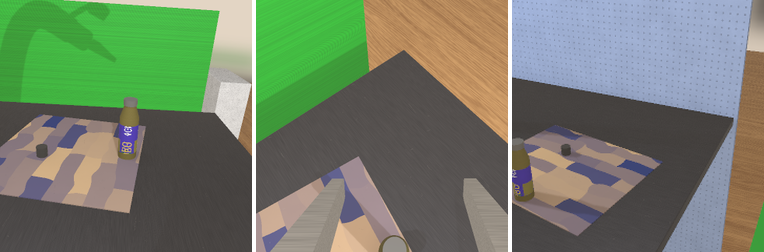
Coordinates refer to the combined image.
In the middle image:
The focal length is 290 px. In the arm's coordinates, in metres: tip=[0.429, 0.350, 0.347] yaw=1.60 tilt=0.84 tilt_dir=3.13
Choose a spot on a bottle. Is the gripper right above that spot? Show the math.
Bottle: at (393, 248)
Where the gripper would land if lowered vertically: (392, 247)
Error right in the picture: about 0.001 m
Error up in the picture: about -0.001 m
Picture right, in the arm's axes = (cos(yaw), sin(yaw)) = (cos(1.60), sin(1.60)) = (-0.029, 1.000)
Picture up, in the arm's axes = (-sin(yaw), cos(yaw)) = (-1.000, -0.029)
Move = error right * picture right + error up * picture up = 0.001 * (-0.029, 1.000) + (-0.001) * (-1.000, -0.029) = (0.001, 0.001) m
New position = tip + move = (0.429, 0.350) + (0.001, 0.001) = (0.430, 0.351) m
Length of the move = sqrt(0.001^2 + 0.001^2) = 0.001 m
Lined up (within 0.02 m)? 0.001 < 0.02, so yes
